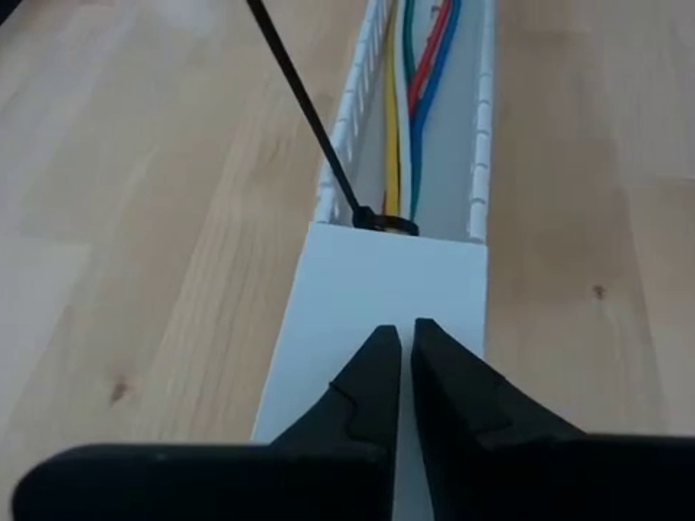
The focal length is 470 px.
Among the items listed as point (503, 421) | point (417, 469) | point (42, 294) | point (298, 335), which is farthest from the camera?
point (42, 294)

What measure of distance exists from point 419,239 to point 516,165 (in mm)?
97

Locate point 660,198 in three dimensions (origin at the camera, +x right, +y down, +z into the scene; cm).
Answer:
(12.8, -2.5, 18.6)

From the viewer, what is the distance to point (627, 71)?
22.6cm

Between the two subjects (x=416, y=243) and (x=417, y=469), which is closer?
(x=417, y=469)

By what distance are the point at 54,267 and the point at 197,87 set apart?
0.113 m

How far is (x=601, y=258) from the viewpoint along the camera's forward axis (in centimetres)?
17.4

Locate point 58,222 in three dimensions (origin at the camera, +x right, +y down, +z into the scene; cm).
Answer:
(-12.4, -1.6, 20.2)

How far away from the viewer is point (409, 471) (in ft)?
0.287

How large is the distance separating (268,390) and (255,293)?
0.074 m

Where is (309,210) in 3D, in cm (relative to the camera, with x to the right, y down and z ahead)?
(-1.6, -2.1, 19.6)

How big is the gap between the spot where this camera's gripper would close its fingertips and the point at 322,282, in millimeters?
27

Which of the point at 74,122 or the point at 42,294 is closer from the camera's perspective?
the point at 42,294

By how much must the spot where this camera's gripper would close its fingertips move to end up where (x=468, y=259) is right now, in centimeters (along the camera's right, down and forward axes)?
(1.9, -2.0, 1.4)

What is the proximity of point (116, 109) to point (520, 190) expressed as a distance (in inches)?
7.83

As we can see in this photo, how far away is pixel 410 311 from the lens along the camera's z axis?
0.116 metres

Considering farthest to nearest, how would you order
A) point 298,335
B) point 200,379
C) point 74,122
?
1. point 74,122
2. point 200,379
3. point 298,335

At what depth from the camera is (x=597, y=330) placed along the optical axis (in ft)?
0.523

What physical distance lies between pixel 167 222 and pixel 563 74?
0.199m

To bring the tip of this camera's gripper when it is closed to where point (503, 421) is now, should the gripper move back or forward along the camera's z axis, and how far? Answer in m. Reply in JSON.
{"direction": "back", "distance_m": 0.048}

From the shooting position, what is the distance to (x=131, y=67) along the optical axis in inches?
10.04

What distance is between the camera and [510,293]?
16.9 cm

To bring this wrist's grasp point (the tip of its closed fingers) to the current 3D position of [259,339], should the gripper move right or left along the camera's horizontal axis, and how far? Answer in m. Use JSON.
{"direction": "left", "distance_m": 0.044}

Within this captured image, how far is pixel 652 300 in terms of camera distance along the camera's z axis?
0.164 meters

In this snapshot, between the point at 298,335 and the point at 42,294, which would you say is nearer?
the point at 298,335

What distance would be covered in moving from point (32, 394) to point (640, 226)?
0.232 meters

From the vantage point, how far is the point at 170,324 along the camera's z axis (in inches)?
6.80
